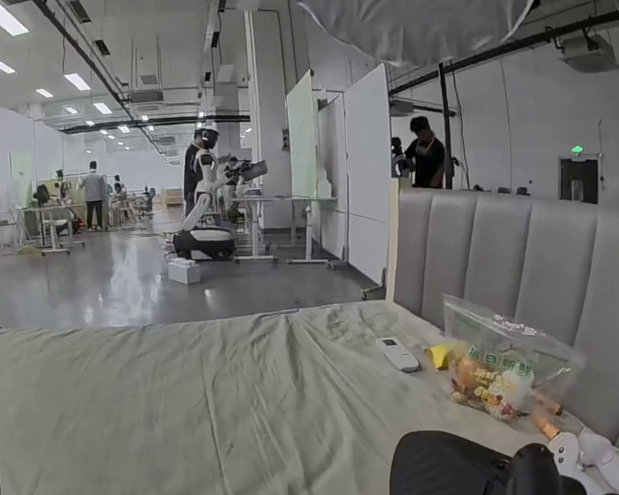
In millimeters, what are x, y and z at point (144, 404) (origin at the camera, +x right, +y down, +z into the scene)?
(-271, 274, 515)

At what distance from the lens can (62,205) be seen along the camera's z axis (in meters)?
4.855

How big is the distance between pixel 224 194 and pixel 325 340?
3485mm

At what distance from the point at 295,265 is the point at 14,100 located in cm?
687.4

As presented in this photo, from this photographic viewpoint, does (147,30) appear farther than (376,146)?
Yes

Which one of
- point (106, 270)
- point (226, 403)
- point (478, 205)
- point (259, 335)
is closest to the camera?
point (226, 403)

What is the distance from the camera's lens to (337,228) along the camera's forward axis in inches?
154.89

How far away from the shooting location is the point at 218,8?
5.652 meters

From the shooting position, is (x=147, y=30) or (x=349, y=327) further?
(x=147, y=30)

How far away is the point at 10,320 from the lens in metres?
1.900

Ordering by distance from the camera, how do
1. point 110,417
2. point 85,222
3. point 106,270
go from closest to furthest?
point 110,417 → point 106,270 → point 85,222

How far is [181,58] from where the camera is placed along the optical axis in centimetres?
678.4

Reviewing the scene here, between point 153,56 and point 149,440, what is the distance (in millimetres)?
8210

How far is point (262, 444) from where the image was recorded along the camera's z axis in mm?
460

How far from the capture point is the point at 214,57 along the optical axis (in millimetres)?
6675

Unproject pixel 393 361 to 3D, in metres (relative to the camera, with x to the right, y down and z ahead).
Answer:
(0.189, 0.233, 0.725)

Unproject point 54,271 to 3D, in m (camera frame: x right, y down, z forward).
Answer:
(-2.961, 0.264, 3.345)

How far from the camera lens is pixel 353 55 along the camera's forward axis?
22.223 ft

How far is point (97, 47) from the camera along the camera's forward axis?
19.103ft

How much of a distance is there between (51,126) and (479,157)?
9.431m

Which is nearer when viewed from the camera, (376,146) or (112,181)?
(376,146)

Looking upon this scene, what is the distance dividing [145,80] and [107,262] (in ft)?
15.865

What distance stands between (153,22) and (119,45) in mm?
995
